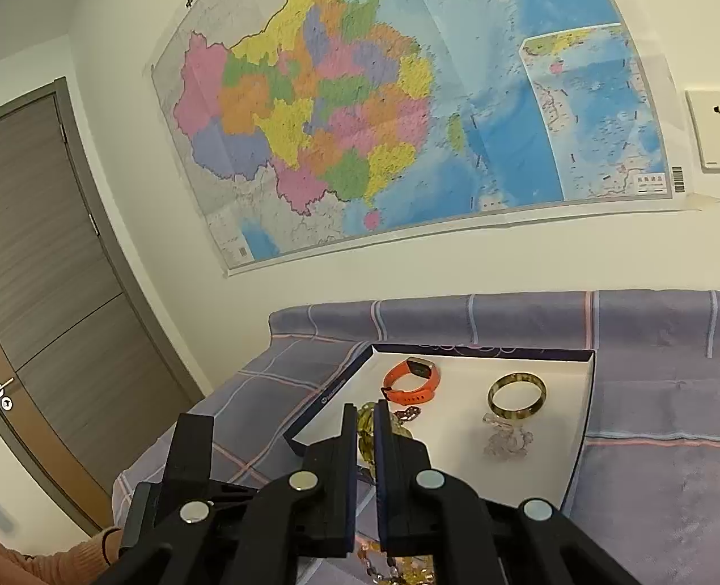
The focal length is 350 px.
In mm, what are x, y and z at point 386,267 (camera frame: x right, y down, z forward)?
(41, -40, 545)

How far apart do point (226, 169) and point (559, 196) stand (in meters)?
0.617

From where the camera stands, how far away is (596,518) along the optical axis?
16.6cm

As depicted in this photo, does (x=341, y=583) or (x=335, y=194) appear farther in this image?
(x=335, y=194)

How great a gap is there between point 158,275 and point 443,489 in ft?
4.769

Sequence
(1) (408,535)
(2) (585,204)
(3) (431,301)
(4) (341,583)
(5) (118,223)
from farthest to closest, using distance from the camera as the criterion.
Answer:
(5) (118,223), (3) (431,301), (2) (585,204), (4) (341,583), (1) (408,535)

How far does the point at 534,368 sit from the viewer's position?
13.03 inches

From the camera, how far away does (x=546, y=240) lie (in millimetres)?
372

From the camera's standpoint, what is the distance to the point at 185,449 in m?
0.185

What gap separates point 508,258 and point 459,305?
9.9cm

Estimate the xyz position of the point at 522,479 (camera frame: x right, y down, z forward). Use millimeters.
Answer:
(133, 149, 230)

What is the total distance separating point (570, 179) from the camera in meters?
0.320

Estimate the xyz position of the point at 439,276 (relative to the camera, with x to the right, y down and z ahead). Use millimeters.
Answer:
(115, -23, 493)

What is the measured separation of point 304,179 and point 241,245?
0.940ft

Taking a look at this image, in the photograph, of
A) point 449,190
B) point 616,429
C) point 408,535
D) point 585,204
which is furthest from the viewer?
point 449,190

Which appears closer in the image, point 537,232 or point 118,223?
point 537,232

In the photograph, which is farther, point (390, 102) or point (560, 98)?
point (390, 102)

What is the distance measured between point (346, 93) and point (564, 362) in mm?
432

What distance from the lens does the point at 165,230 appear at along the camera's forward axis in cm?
99.8

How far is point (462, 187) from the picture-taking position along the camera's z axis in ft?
1.335

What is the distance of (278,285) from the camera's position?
2.459 ft

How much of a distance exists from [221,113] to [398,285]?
484 mm

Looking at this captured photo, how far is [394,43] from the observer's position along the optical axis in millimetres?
352
